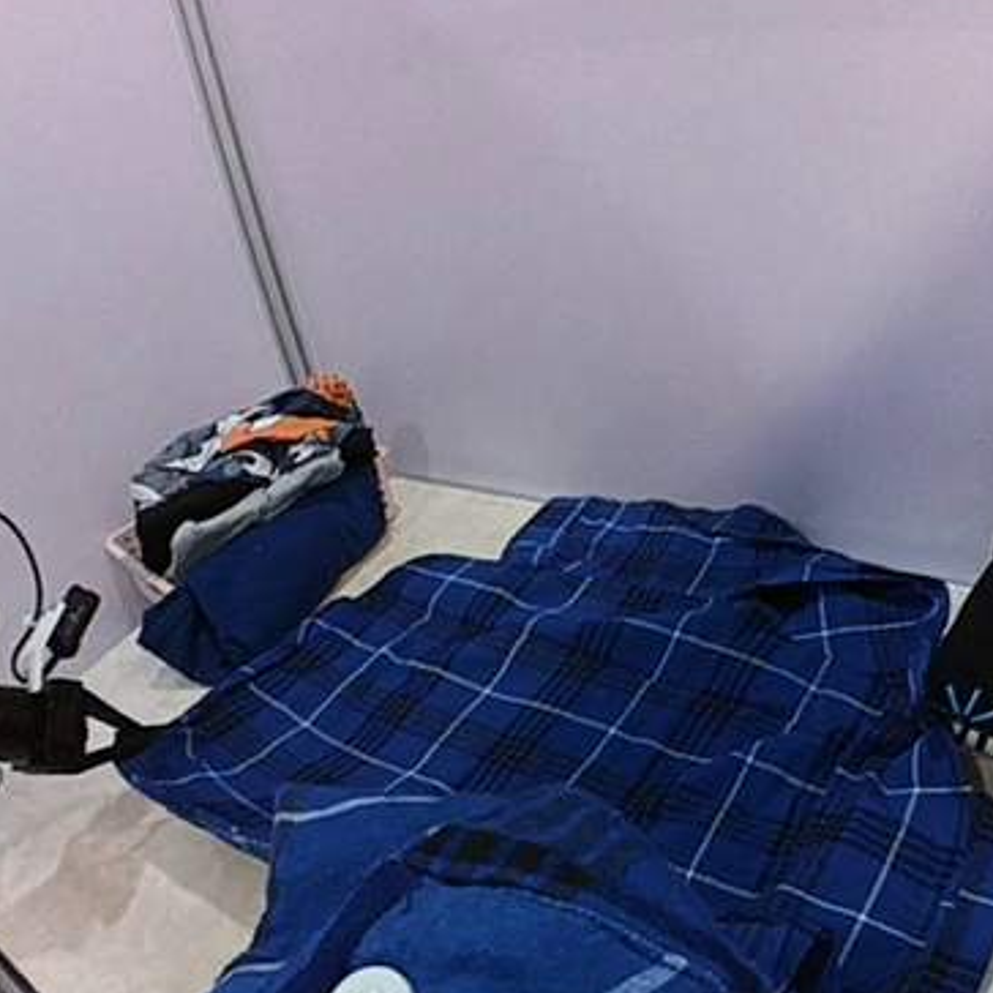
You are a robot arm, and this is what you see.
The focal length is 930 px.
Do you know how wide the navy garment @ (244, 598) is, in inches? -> approximately 4.1in
